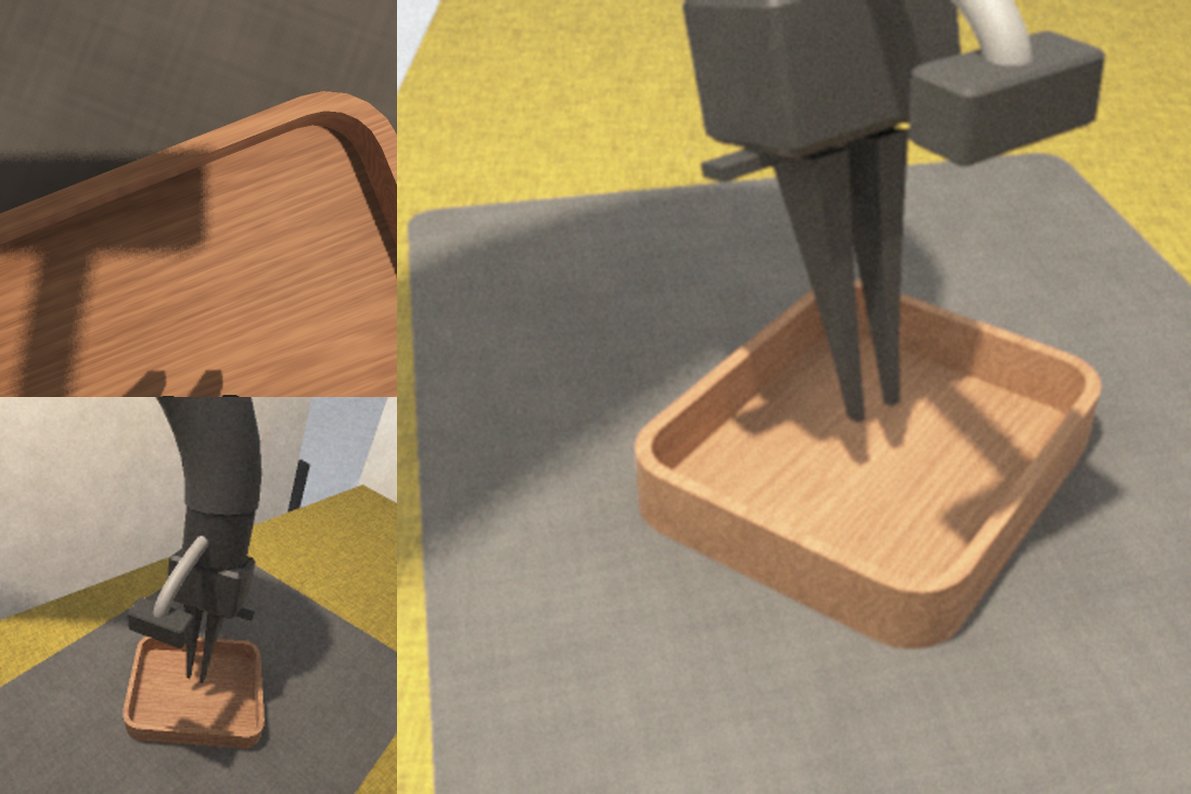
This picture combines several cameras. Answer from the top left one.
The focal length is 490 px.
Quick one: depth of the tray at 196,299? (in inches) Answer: 6.9 in
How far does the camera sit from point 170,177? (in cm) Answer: 17.5 cm
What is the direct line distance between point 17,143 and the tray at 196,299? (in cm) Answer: 8.6 cm
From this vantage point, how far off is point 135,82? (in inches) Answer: 7.1 in
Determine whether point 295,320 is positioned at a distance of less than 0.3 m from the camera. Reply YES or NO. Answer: YES
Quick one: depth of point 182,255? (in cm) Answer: 17.6 cm
